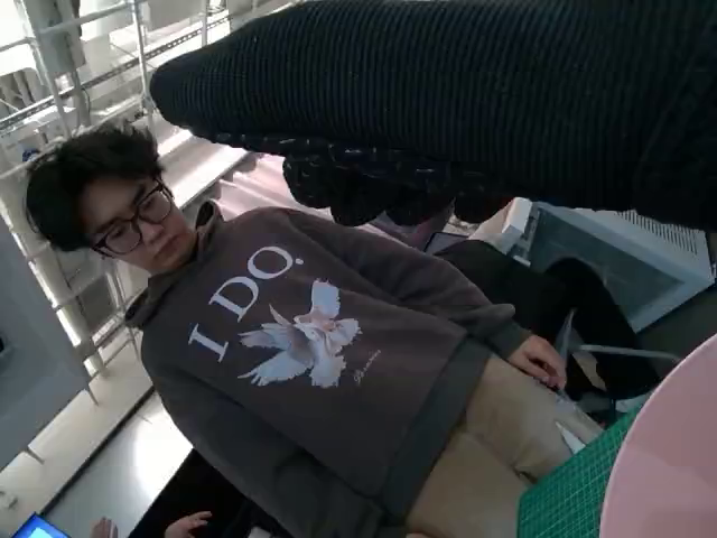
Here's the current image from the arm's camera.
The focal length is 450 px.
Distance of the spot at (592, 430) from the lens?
0.681 metres, roughly.

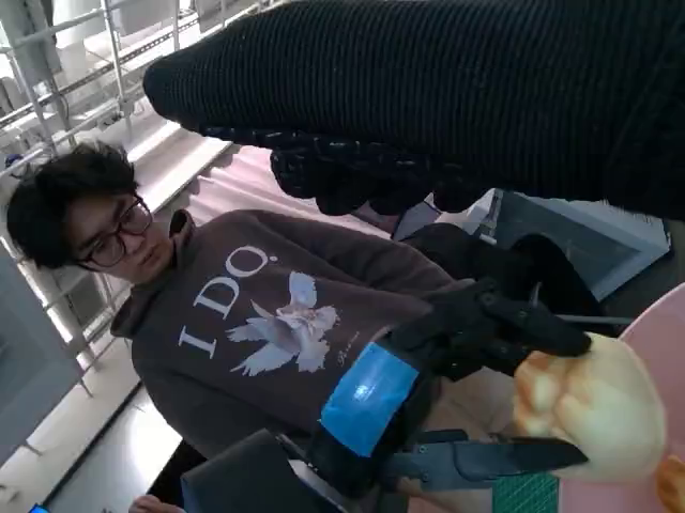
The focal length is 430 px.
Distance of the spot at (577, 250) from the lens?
1.837 metres, roughly.

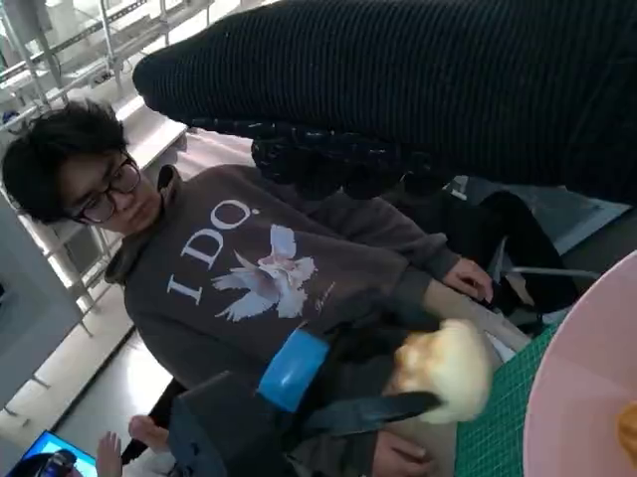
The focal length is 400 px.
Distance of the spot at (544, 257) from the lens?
1.510 metres, roughly.

